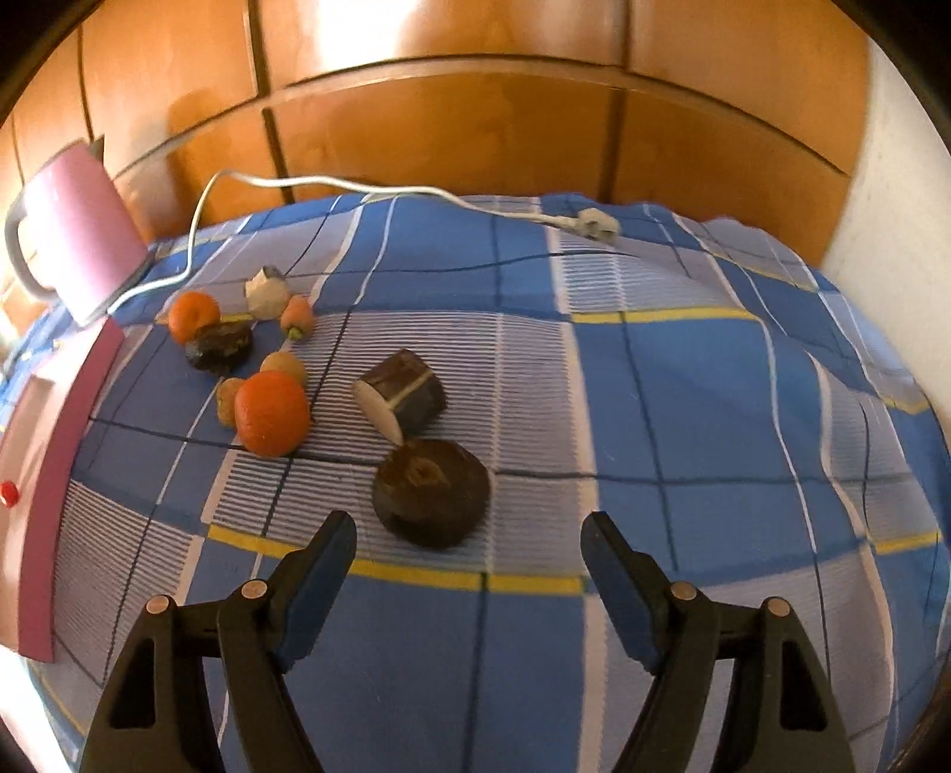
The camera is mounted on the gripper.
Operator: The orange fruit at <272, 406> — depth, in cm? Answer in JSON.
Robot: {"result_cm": 13.9}
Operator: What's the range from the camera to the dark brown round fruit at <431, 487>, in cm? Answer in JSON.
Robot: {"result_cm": 12.5}
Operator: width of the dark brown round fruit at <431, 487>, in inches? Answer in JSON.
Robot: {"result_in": 1.7}
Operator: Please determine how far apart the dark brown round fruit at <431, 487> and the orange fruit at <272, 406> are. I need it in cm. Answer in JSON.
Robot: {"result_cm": 7.6}
